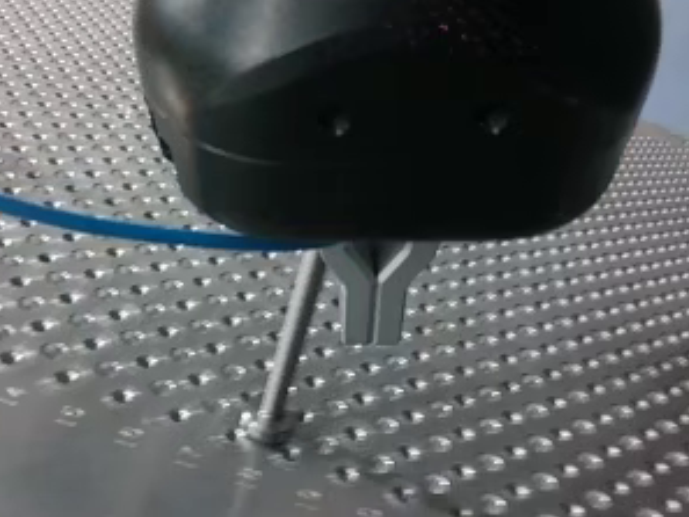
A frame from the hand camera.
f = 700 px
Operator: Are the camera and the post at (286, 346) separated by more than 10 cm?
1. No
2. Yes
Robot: 2. Yes
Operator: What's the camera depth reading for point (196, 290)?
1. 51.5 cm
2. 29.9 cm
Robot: 2. 29.9 cm
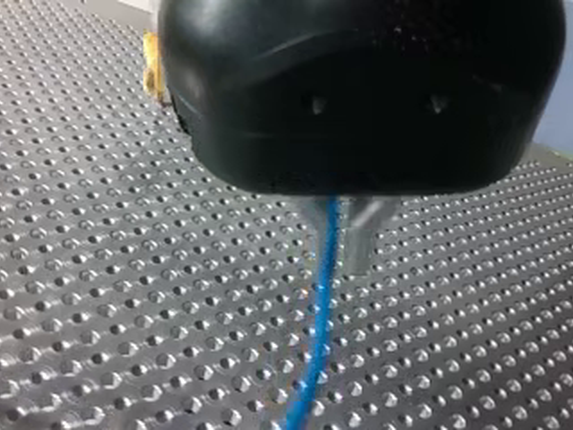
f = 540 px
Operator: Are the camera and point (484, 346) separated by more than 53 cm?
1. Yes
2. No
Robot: 2. No
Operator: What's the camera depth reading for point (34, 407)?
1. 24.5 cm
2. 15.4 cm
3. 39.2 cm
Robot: 1. 24.5 cm
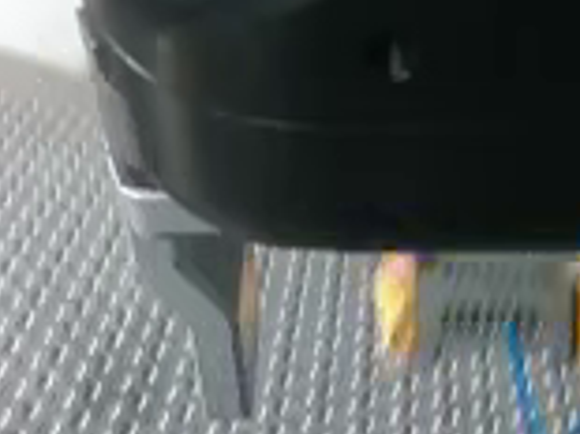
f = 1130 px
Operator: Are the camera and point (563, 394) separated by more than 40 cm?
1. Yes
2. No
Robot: 1. Yes
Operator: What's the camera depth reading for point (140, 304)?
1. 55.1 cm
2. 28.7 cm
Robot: 1. 55.1 cm
